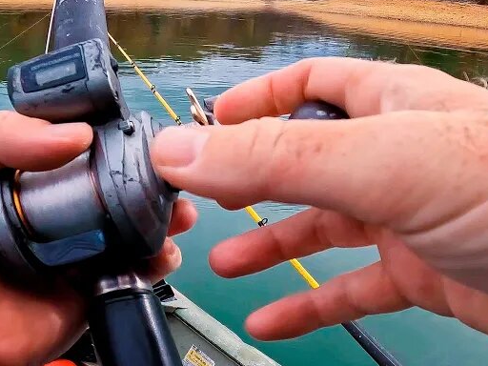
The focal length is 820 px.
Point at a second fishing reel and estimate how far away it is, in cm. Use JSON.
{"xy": [81, 191], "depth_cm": 38.6}
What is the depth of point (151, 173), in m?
0.383
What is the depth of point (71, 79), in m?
0.390
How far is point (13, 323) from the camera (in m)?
0.448
